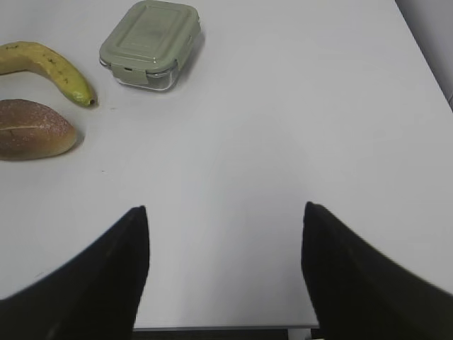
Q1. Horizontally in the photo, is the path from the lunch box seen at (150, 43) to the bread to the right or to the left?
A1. left

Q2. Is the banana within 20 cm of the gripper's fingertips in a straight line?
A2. No

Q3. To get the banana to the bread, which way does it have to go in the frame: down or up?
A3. down

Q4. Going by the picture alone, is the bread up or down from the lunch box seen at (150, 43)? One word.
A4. down

